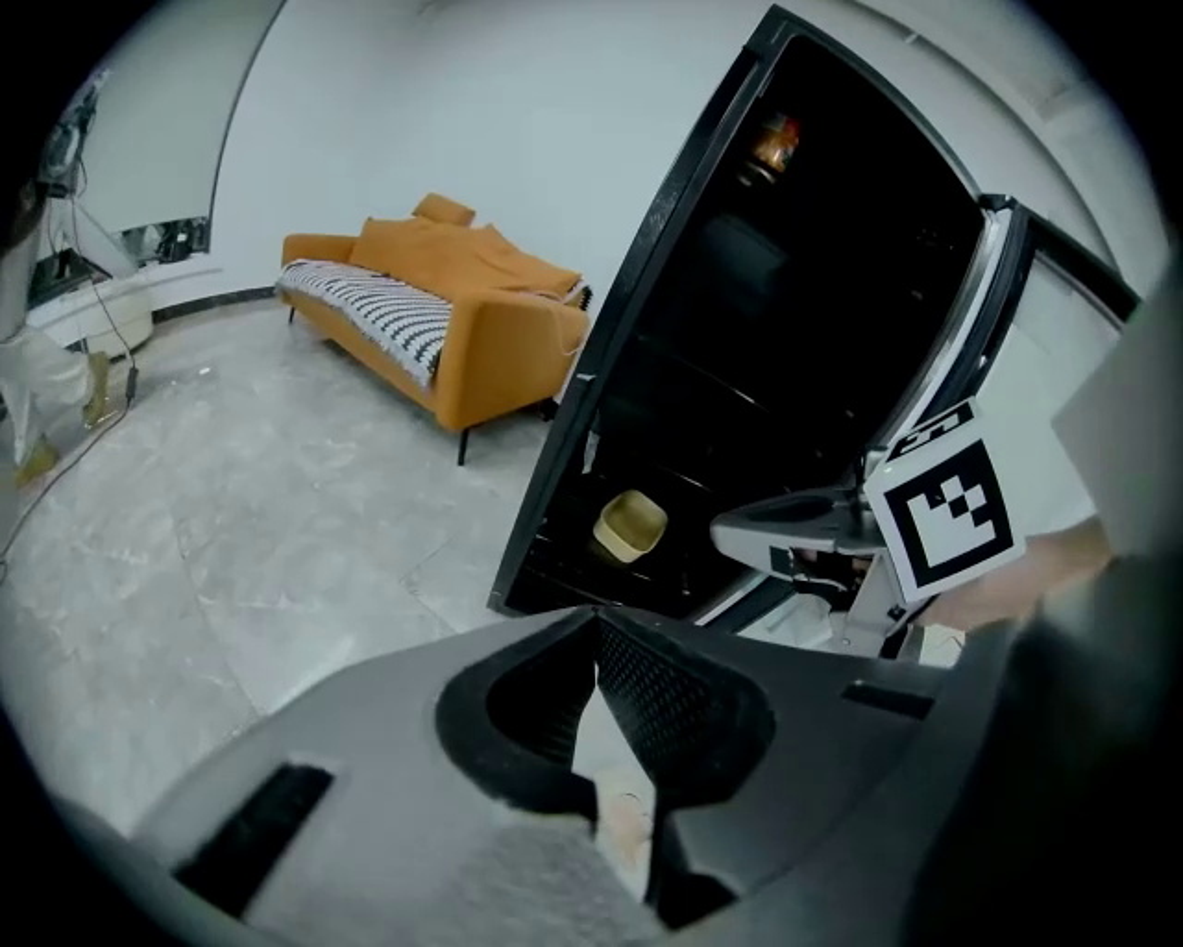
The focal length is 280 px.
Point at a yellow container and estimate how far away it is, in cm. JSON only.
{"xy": [629, 528], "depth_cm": 54.2}
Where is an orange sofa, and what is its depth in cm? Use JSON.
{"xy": [490, 352], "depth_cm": 67.2}
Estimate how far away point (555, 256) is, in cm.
97.9
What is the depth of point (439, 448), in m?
0.87
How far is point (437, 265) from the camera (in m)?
0.97
